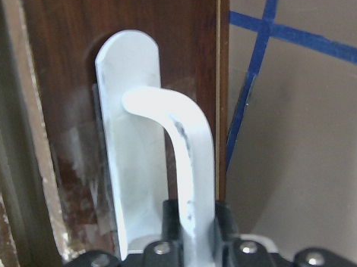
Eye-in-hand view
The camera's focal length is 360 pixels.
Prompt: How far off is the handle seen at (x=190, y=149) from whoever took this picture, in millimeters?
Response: It's about 123 mm away.

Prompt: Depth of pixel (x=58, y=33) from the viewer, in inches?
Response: Looks like 4.6 in.

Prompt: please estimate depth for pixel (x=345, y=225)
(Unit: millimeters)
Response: 270 mm, roughly.

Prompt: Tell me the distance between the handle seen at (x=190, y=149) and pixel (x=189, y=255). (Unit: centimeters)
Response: It comes to 4.2 cm.

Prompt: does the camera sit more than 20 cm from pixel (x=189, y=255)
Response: no

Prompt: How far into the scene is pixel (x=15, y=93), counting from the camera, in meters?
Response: Pixel (x=15, y=93) sits about 0.152 m away.

